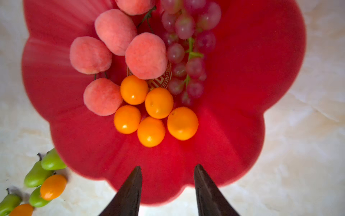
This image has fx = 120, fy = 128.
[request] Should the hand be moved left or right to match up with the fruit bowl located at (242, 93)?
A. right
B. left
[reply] A
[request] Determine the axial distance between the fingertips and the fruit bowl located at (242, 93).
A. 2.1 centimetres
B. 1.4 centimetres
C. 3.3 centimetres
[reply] C
